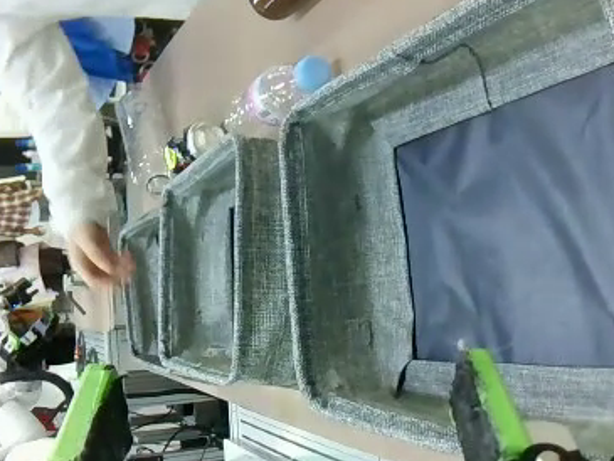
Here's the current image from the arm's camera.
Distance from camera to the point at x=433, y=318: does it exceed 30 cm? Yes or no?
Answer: yes
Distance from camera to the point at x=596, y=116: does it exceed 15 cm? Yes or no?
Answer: yes
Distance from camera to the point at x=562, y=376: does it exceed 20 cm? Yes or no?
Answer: yes
